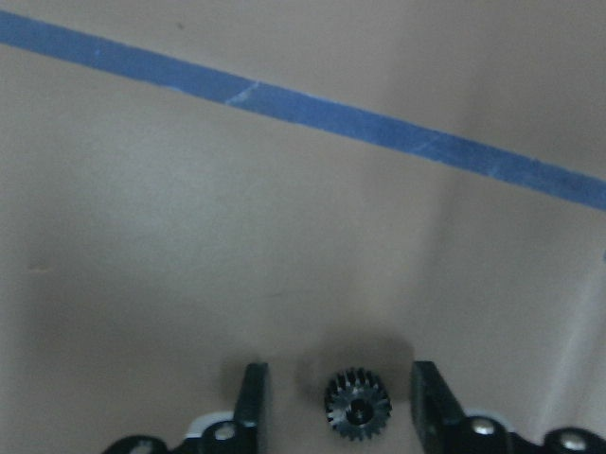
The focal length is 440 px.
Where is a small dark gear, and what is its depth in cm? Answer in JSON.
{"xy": [356, 399], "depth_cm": 14.9}
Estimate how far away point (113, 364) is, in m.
0.153
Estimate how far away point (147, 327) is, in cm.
15.2
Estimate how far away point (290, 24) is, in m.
0.142
